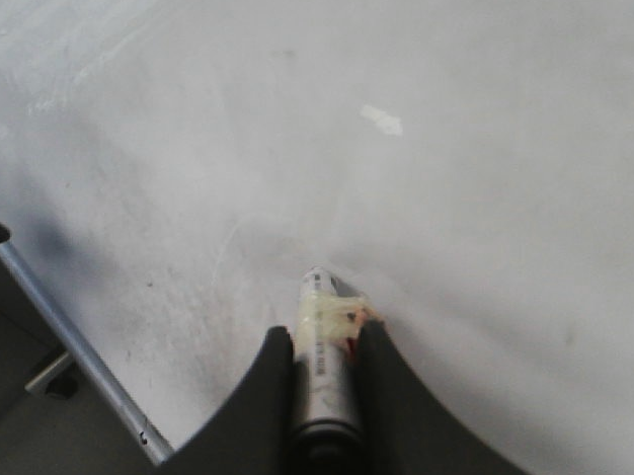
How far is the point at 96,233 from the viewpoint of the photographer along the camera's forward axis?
0.35 metres

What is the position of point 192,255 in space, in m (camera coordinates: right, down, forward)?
(-0.072, 0.010, 0.287)

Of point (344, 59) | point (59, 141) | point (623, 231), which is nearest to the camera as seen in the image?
point (623, 231)

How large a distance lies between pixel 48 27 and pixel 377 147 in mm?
296

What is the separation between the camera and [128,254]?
0.33 metres

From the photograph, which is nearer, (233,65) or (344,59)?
(344,59)

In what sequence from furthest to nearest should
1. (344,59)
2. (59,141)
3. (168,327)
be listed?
(59,141)
(168,327)
(344,59)

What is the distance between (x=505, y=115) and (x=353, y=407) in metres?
0.13

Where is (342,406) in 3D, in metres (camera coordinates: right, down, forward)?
(0.005, 0.030, 0.089)

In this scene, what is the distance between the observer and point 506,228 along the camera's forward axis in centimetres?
18.1

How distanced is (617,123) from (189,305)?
23.1 centimetres

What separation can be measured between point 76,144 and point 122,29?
9.3cm

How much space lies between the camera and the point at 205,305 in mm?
285

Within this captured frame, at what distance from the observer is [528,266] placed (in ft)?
0.59

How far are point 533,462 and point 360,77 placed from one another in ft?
0.54

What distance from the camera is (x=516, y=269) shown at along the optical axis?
0.18 m

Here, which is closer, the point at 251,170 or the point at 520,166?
the point at 520,166

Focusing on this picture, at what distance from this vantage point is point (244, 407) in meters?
0.08

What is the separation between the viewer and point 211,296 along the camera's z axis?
0.28 meters

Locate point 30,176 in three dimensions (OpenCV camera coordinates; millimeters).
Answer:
(-232, -49, 405)

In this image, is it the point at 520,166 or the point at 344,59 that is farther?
the point at 344,59

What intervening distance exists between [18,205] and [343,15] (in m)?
0.34

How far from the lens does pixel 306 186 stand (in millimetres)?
232
